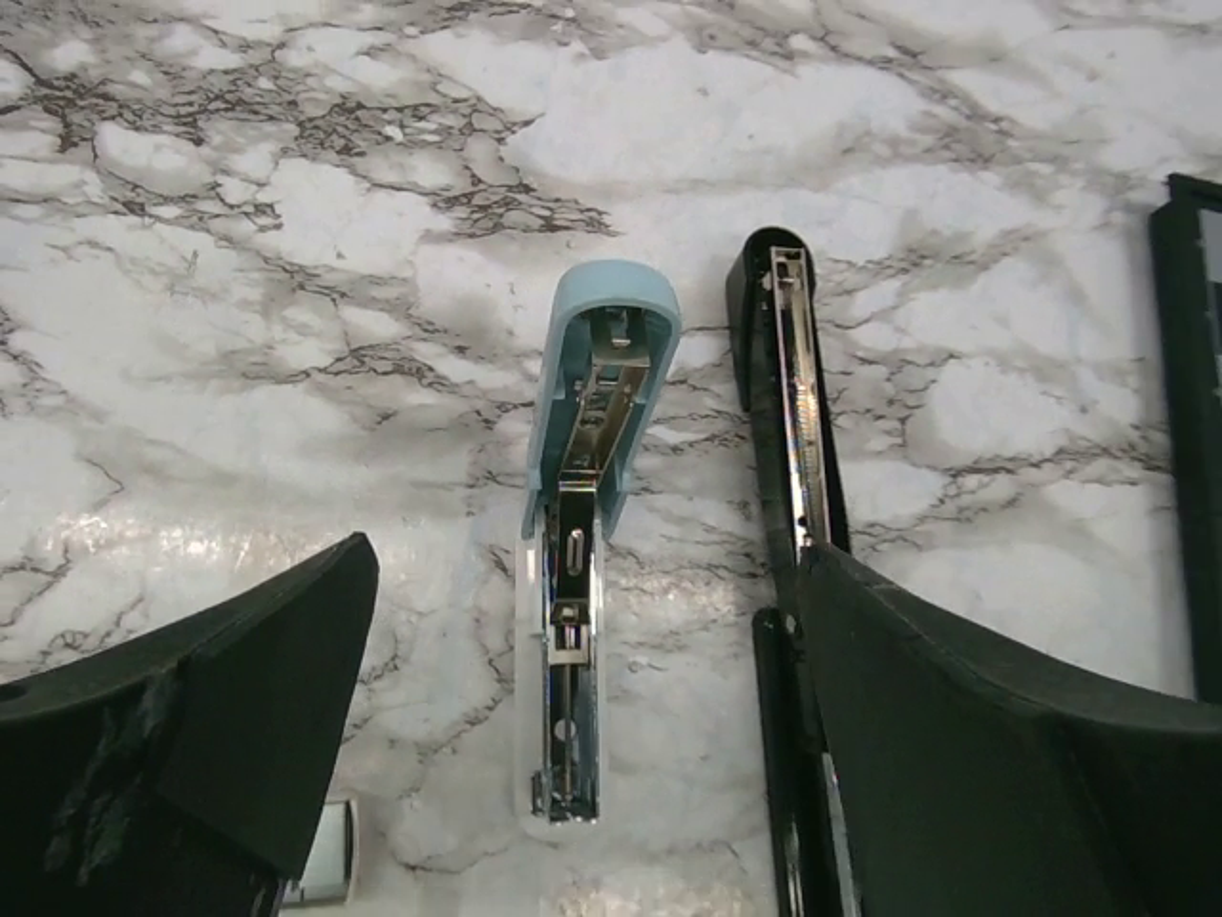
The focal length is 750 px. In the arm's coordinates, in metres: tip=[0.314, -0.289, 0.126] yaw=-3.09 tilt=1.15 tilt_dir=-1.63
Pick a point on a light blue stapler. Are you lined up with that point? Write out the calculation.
Light blue stapler: pixel (613, 333)
Spot straight below the gripper: (528, 600)
Error right in the image ≈ 0.007 m
Error up in the image ≈ 0.050 m
Image right, in the arm's axes = (cos(yaw), sin(yaw)) = (cos(-3.09), sin(-3.09)) = (-0.999, -0.052)
Image up, in the arm's axes = (-sin(yaw), cos(yaw)) = (0.052, -0.999)
Move = error right · image right + error up · image up = 0.007 · (-0.999, -0.052) + 0.050 · (0.052, -0.999) = (-0.004, -0.050) m
Goal = tip + move = (0.314, -0.289) + (-0.004, -0.050) = (0.310, -0.339) m
Length of the move = √((-0.004)² + (-0.050)²) = 0.050 m
Lined up (within 0.02 m)? 0.050 ≥ 0.02, so no
